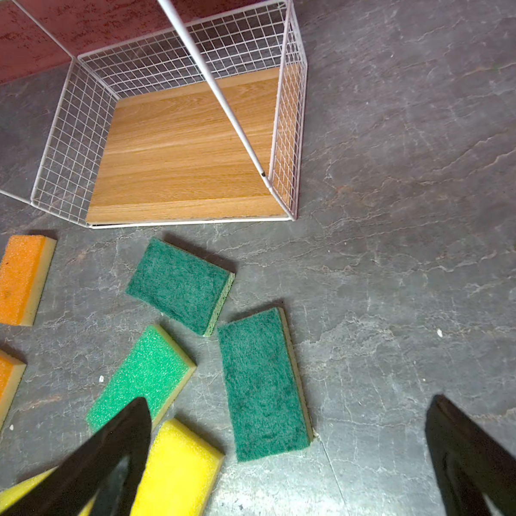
gripper advance needed to reach the green sponge at (267, 403): 12 centimeters
lateral correction for the green sponge at (267, 403): left
